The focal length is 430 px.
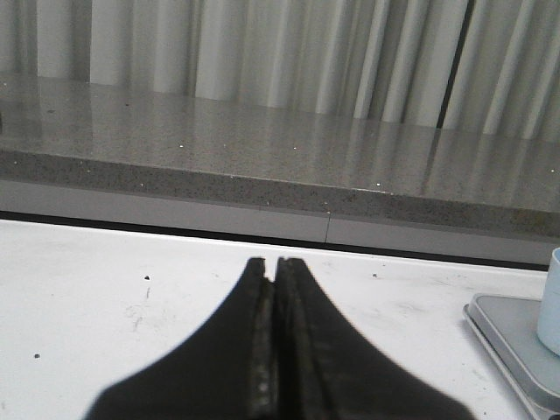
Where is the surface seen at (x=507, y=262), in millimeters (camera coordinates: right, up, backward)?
(331, -105, -633)

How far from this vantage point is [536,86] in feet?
3.903

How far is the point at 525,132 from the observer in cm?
122.5

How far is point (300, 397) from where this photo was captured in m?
0.066

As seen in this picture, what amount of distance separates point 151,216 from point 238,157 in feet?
0.509

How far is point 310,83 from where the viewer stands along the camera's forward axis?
1.175 meters

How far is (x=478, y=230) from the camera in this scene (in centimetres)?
60.4

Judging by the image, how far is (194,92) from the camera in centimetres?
118.2

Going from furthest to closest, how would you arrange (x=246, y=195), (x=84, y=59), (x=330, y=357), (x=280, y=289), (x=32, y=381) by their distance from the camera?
(x=84, y=59)
(x=246, y=195)
(x=32, y=381)
(x=280, y=289)
(x=330, y=357)

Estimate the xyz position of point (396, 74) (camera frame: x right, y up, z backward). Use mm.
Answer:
(313, 312, -1161)

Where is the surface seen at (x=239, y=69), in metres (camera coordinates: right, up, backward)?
(-0.112, 0.326, -1.158)

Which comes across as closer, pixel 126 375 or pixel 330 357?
pixel 330 357

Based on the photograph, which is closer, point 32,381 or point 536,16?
point 32,381

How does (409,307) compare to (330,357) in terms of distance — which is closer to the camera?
(330,357)

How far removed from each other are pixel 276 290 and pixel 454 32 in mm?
1196

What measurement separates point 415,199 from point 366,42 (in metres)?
0.682

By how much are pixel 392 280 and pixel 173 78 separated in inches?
33.14

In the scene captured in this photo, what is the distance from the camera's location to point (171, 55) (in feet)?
3.678

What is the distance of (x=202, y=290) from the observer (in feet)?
1.563

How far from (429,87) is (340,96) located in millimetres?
239

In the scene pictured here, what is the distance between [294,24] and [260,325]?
1.123 metres

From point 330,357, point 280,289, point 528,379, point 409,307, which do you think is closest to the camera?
point 330,357

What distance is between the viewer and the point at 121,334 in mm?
393
